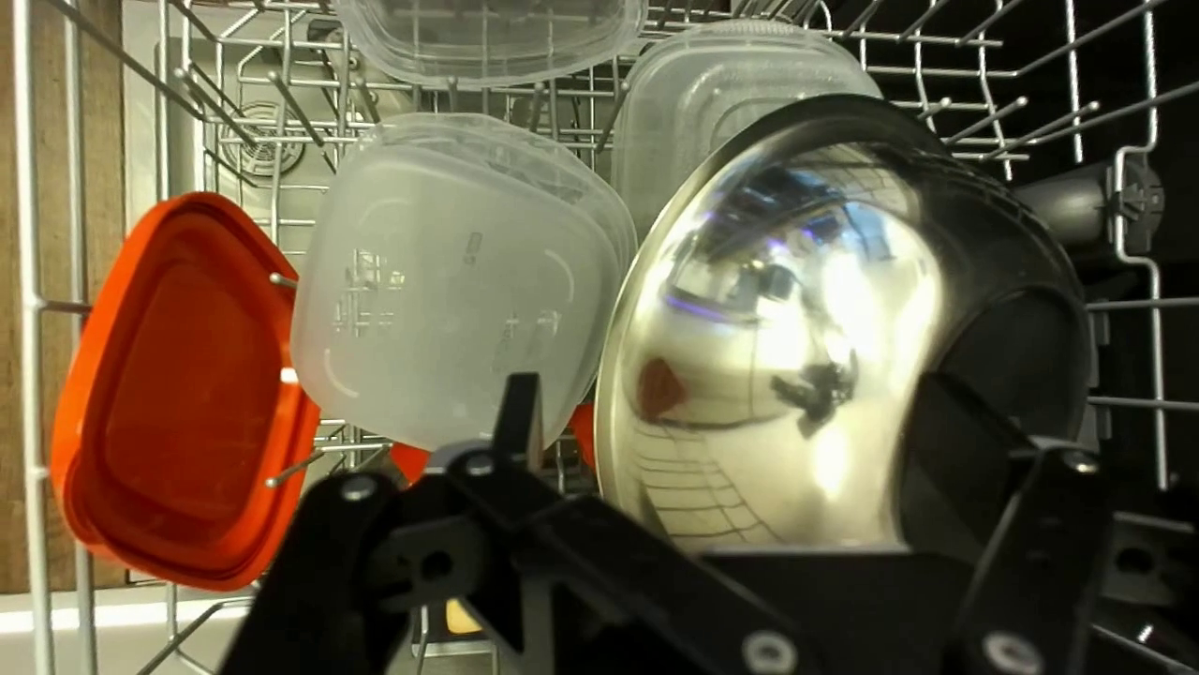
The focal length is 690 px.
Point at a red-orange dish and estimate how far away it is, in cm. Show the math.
Pixel: (189, 418)
Opposite edges: (137, 569), (256, 226)
Span in pixels = √((256 - 137)² + (569 - 226)²) = 363 px
Real span ≈ 16.2 cm
Depth = focal length × real span / span in pixels = 690 × 16.2 / 363 = 30.8 cm
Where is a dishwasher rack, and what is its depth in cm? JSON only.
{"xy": [1000, 129], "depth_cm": 46.0}
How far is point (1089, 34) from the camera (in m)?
0.42
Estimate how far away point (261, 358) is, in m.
0.36
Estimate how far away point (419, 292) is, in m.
0.31
